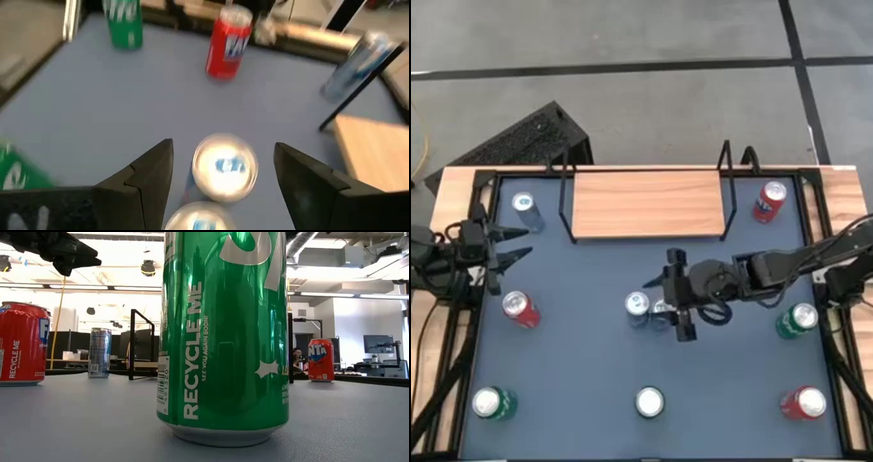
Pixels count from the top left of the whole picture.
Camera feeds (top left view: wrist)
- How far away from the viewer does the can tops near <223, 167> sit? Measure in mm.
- 159 mm
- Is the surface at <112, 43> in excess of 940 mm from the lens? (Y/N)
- N
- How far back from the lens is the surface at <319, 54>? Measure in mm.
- 534 mm
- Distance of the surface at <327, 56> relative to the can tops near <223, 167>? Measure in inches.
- 20.4 in
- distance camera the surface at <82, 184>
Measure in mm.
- 259 mm
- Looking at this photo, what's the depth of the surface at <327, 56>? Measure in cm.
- 53.3 cm
